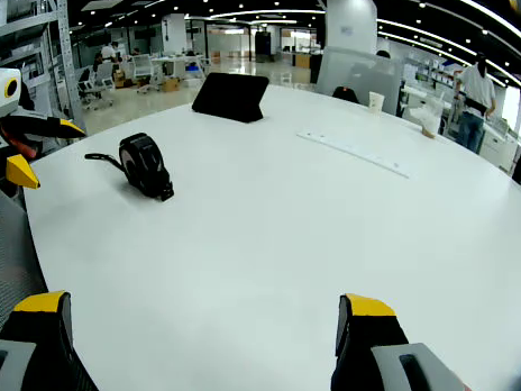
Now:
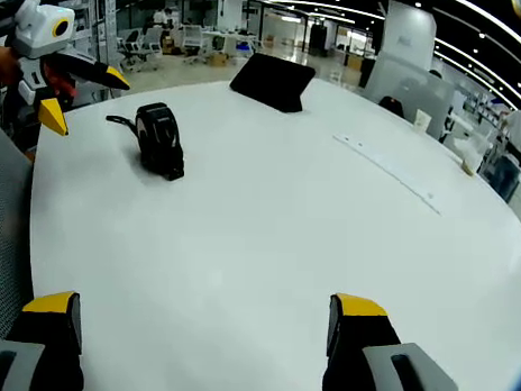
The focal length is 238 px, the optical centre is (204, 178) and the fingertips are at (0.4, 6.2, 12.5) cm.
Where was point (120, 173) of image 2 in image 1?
[113, 203]
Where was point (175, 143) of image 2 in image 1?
[160, 167]
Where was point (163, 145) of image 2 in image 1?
[150, 170]
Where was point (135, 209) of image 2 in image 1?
[137, 232]
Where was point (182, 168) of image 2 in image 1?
[171, 188]
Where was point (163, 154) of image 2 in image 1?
[151, 179]
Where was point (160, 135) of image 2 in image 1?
[147, 161]
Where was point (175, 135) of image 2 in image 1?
[160, 159]
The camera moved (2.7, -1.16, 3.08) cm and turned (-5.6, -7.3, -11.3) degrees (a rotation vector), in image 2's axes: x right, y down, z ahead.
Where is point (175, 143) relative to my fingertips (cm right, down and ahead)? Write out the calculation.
Match in image 1: (160, 167)
Lens distortion: small
Corrected for the turn = (160, 167) rotated by (5.6, 7.3, 11.3) degrees = (196, 139)
Disparity in x = 196 - 175 = 21 px
Pixels from centre = 196 - 204 = -8 px
Depth = (focal length * move right - pixels from centre * move ahead) / disparity = (238 * 2.7 - (-8) * 3.08) / 21 = (642.6 - (-24.64)) / 21 = 667.24 / 21 = 31.8 cm
Right of the camera: about -4.0 cm
Down from the camera: about -4.8 cm
Offset = (right, down, depth) - fingertips = (-4.0, -4.8, 31.8) - (0.4, 6.2, 12.5) = (-4.4, -11.0, 19.3) cm
Is that point where the fingertips would close? no
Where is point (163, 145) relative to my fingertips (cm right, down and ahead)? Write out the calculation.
Match in image 1: (150, 170)
Lens distortion: small
Corrected for the turn = (150, 170) rotated by (5.6, 7.3, 11.3) degrees = (185, 140)
Disparity in x = 185 - 163 = 22 px
Pixels from centre = 185 - 204 = -19 px
Depth = (focal length * move right - pixels from centre * move ahead) / disparity = (238 * 2.7 - (-19) * 3.08) / 22 = (642.6 - (-58.52)) / 22 = 701.12 / 22 = 31.9 cm
Right of the camera: about -5.7 cm
Down from the camera: about -4.5 cm
Offset = (right, down, depth) - fingertips = (-5.7, -4.5, 31.9) - (0.4, 6.2, 12.5) = (-6.1, -10.7, 19.4) cm
Is that point where the fingertips would close? no
